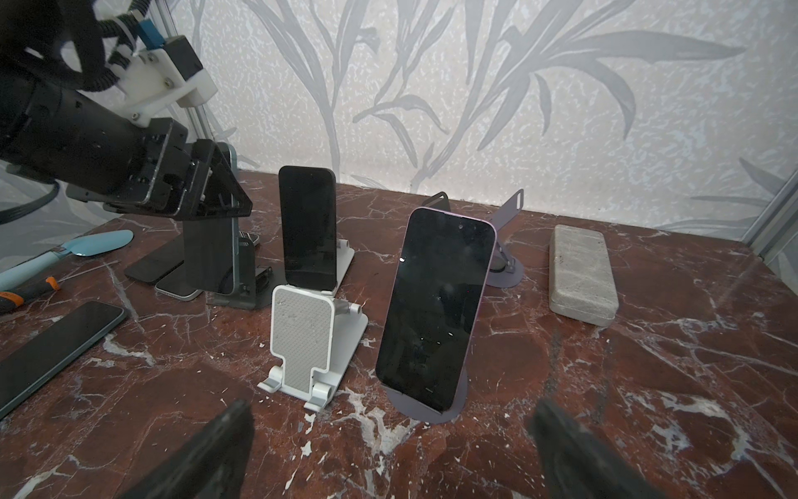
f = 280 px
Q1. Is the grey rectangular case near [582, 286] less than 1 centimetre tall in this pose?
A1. No.

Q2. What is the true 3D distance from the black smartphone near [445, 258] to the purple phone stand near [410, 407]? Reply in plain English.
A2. The purple phone stand near [410, 407] lies at a distance from the black smartphone near [445, 258] of about 14.3 centimetres.

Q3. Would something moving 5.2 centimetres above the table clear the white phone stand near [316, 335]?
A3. No.

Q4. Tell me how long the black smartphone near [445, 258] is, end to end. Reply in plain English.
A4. The estimated length of the black smartphone near [445, 258] is 14.3 centimetres.

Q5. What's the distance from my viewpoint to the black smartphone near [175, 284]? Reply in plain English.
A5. The camera sees the black smartphone near [175, 284] at a depth of 39.8 centimetres.

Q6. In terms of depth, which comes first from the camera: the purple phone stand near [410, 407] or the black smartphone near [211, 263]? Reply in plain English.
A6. Checking the purple phone stand near [410, 407] against the black smartphone near [211, 263], the one with less depth is the purple phone stand.

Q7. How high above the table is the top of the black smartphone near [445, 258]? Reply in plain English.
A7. Measured up from the table, the highest point of the black smartphone near [445, 258] is at 15.8 centimetres.

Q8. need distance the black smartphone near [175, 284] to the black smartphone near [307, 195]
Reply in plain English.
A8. Measured in 3D, the distance from the black smartphone near [175, 284] to the black smartphone near [307, 195] is 24.1 centimetres.

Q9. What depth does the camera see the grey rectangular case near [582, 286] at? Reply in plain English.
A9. From the lens, the grey rectangular case near [582, 286] is about 34.1 centimetres away.

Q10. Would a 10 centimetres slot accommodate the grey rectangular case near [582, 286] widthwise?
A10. Yes.

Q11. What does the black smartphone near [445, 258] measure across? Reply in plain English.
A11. Measured across, the black smartphone near [445, 258] comes to 6.8 centimetres.

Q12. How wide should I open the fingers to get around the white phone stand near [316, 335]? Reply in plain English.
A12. Measured across, the white phone stand near [316, 335] comes to 8.3 centimetres.

